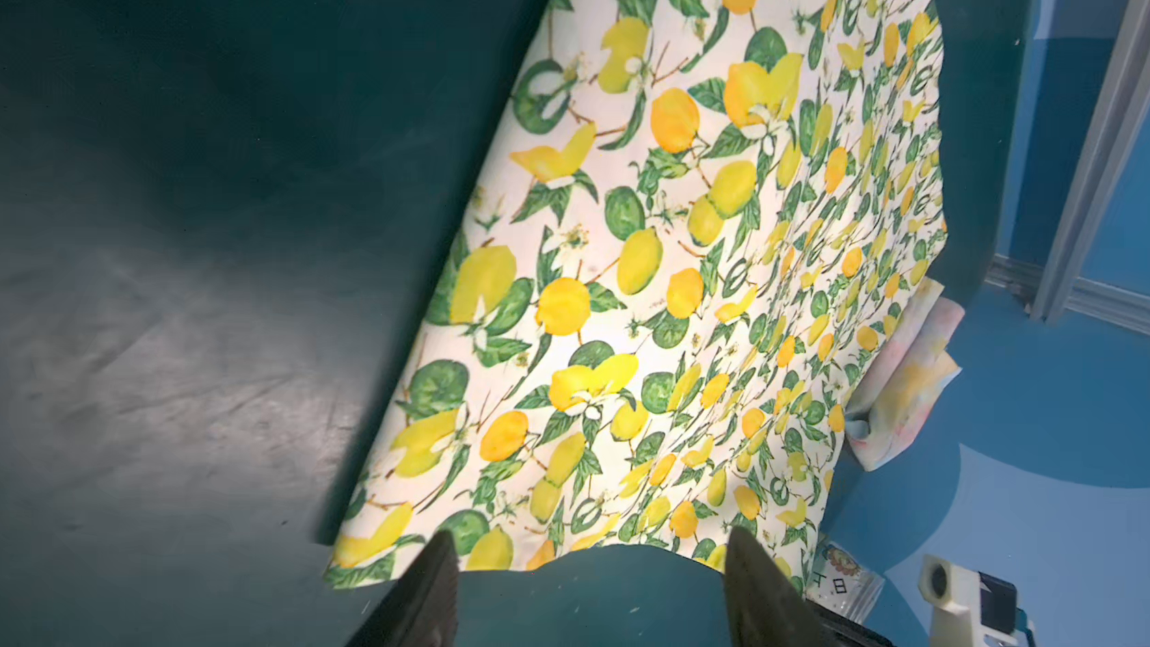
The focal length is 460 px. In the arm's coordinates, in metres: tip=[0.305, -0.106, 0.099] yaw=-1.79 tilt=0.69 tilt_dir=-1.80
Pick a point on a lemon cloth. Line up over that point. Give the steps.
Lemon cloth: at (703, 234)
Going straight down, the gripper lands at: (447, 339)
Error right in the picture ≈ 0.121 m
Error up in the picture ≈ 0.000 m
Picture right, in the arm's axes = (cos(yaw), sin(yaw)) = (cos(-1.79), sin(-1.79)) = (-0.217, -0.976)
Picture up, in the arm's axes = (-sin(yaw), cos(yaw)) = (0.976, -0.217)
Move = error right × picture right + error up × picture up = 0.121 × (-0.217, -0.976) + 0.000 × (0.976, -0.217) = (-0.026, -0.118) m
Goal = tip + move = (0.305, -0.106) + (-0.026, -0.118) = (0.279, -0.224) m
Distance to move = √((-0.026)² + (-0.118)²) = 0.121 m
Lined up before the move (within 0.02 m)? 0.121 ≥ 0.02, so no
